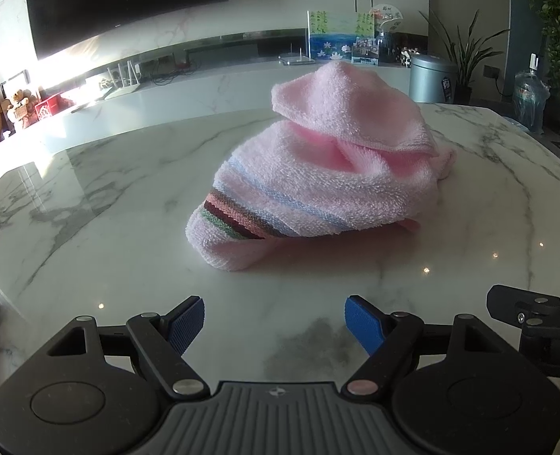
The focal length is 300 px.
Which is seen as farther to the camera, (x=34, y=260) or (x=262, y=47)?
(x=262, y=47)

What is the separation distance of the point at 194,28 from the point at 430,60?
1.18m

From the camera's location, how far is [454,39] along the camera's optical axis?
1323mm

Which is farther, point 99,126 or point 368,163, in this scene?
point 99,126

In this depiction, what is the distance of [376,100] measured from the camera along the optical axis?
171mm

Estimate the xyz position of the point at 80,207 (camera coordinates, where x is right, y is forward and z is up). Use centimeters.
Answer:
(-23.4, 28.8, 2.4)

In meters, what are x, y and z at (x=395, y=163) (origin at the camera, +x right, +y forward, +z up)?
(0.068, 0.160, 0.038)

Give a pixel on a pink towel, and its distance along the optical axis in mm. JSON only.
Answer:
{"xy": [321, 176], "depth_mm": 152}

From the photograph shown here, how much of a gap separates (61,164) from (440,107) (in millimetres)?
683

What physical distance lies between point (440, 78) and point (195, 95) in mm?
1147

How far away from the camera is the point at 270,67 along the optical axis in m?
1.27

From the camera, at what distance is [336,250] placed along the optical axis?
20.9cm

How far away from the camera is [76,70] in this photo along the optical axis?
123.5 centimetres

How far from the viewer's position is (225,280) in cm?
19.6

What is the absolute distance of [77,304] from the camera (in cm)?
18.5

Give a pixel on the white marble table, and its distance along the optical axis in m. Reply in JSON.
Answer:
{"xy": [110, 212], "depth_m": 0.271}

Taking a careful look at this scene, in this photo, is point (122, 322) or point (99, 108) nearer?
point (122, 322)

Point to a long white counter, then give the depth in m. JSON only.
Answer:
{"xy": [175, 93], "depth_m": 1.241}

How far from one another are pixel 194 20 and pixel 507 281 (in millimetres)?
1635

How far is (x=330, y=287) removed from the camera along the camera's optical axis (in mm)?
186

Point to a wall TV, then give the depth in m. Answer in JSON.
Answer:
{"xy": [123, 1], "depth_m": 0.974}
